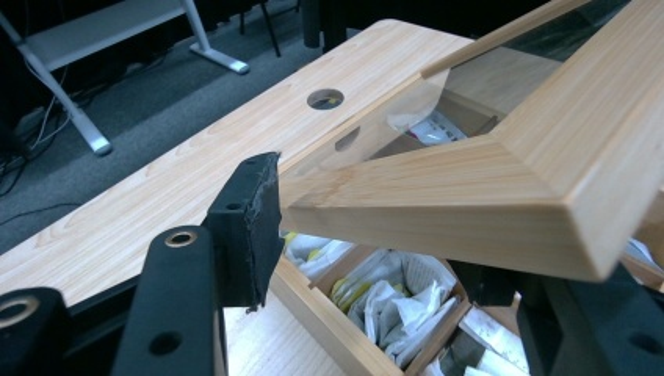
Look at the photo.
For point column 232, row 28 and point column 52, row 168, whose distance to the camera is larger?
point column 232, row 28
How far does the camera sit from point column 166, row 121 (feet)?
5.3
More than 10 feet between the camera and point column 140, row 71?
No.
In this photo, does point column 376, row 301 lie less than 1 foot from the point the shot was taken from?
Yes.
Please give distance of point column 52, row 168 from point column 38, row 274. In feet, please.
4.8
Please report the distance between the lens and point column 38, row 274. In feet, please.
1.0
Judging from the image, how far is point column 232, row 28 from point column 166, row 121 (feet)?
3.1
Depth estimate for point column 495, row 105, please. In feet, please.
0.9
